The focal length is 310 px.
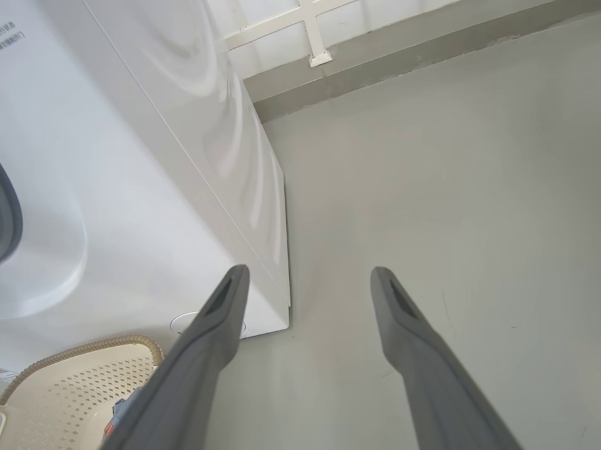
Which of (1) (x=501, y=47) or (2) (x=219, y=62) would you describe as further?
(1) (x=501, y=47)

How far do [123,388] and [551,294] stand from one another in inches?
24.64

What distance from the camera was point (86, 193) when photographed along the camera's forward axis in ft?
0.865

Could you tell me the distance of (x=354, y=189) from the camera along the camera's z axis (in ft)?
2.119

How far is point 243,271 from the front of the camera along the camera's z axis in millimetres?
99

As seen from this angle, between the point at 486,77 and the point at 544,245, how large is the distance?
1.753 ft

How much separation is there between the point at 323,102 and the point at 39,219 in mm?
817

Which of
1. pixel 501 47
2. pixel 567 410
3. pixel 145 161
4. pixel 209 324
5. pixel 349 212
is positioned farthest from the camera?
pixel 501 47

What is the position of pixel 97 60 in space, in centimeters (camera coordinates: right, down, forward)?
(-13.9, -11.3, 20.9)

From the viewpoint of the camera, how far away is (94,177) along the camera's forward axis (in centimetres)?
25.2

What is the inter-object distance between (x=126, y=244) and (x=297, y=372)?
279 mm

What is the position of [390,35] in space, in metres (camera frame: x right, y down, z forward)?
(0.278, -0.582, 0.945)

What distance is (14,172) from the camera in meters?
0.263

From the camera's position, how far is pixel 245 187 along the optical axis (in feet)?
1.444

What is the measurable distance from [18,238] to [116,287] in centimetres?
11.0

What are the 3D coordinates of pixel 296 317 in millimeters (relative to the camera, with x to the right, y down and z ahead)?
(-5, 146, 490)

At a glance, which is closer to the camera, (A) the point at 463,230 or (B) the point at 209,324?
(B) the point at 209,324

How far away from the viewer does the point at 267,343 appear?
18.74 inches

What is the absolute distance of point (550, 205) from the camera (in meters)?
0.470

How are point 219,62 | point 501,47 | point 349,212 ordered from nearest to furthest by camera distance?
point 219,62 < point 349,212 < point 501,47

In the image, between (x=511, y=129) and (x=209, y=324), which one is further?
(x=511, y=129)

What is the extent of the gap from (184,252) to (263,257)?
5.16 inches

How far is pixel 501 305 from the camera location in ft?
1.313
